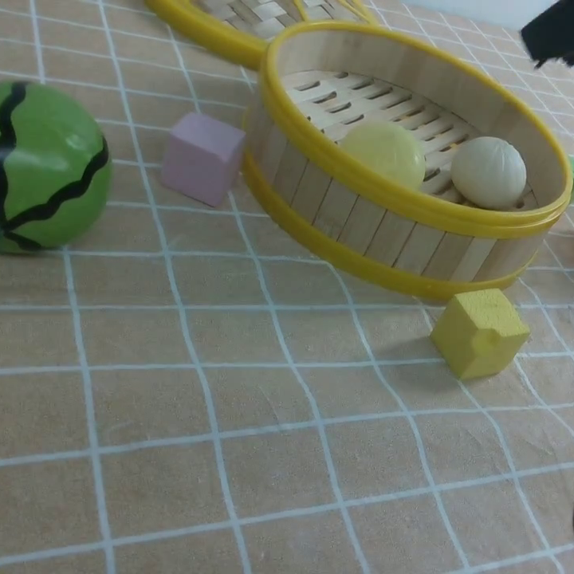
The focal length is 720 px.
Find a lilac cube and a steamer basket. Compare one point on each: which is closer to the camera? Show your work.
Lilac cube: at (203, 152), depth ≈ 40.2 cm
Steamer basket: at (348, 74), depth ≈ 55.4 cm
Compare the depths: 40.2 < 55.4
Closer: lilac cube
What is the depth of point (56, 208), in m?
0.314
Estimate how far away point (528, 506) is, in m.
0.351
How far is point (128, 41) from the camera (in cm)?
52.5
